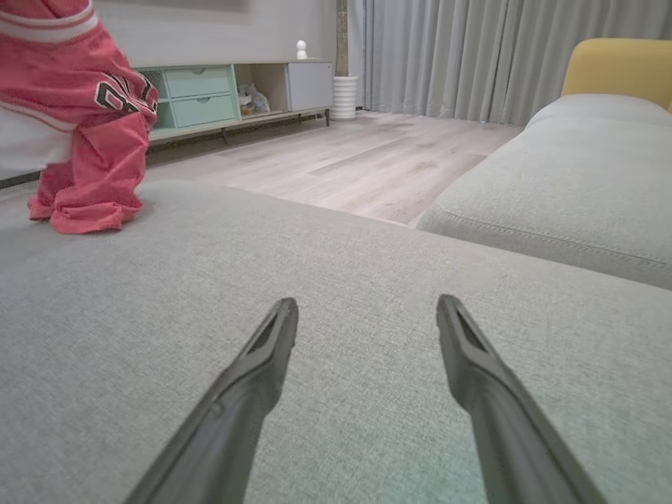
Does pixel [240, 166] appear closer to the camera than pixel [472, 73] in this picture? Format: JSON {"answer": true}
I need to know which of pixel [400, 267] and pixel [442, 42] is farther from the camera. Format: JSON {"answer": "pixel [442, 42]"}
What distance separates pixel [400, 267] from pixel [472, 73], in centimeters? Format: JSON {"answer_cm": 355}
What's the camera depth reading for pixel [298, 31], in centimeters? Format: JSON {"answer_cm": 296}
